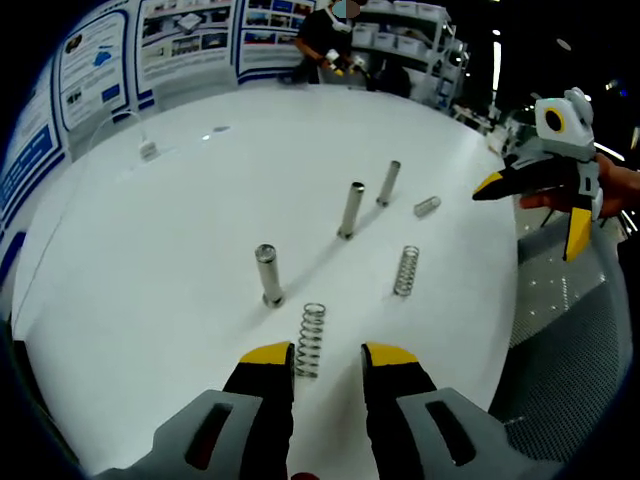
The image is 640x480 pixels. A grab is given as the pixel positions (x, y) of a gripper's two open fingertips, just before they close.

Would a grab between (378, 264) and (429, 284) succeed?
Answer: Yes

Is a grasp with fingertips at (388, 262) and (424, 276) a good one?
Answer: Yes

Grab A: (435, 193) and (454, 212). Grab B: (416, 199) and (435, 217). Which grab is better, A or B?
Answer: B

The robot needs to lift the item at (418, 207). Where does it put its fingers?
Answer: [[417, 200], [435, 216]]

